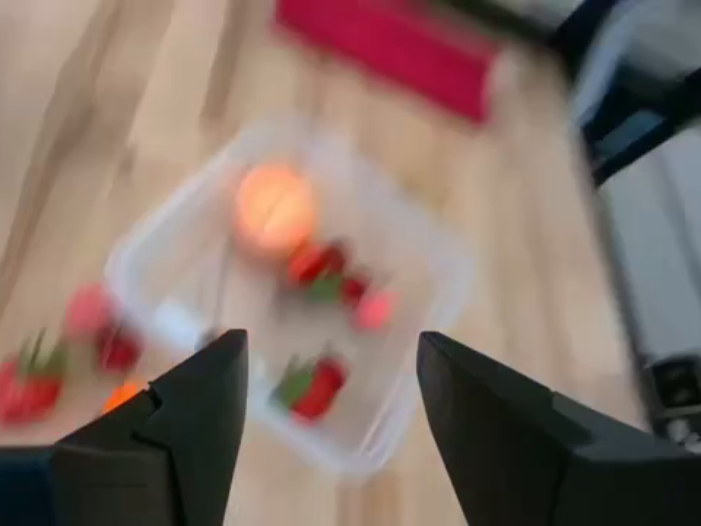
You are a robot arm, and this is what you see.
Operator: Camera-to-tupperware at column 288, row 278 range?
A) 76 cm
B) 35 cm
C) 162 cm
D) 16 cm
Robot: B) 35 cm
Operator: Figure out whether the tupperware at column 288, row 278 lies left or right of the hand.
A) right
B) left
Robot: B) left
